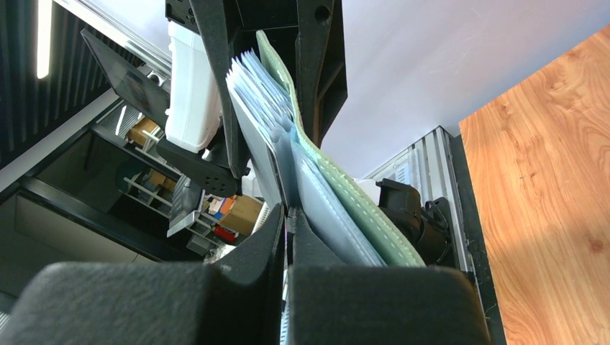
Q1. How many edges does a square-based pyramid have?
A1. Eight edges

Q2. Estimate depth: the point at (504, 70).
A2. 57.8 centimetres.

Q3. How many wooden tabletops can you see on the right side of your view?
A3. One

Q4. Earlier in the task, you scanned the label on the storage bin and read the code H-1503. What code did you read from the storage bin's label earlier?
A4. The code on the storage bin's label was H-1503.

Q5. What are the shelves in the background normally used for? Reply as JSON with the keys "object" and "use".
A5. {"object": "shelves", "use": "storing items"}

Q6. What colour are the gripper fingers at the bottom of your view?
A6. The gripper fingers are black.

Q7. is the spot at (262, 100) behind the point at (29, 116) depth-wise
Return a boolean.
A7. False

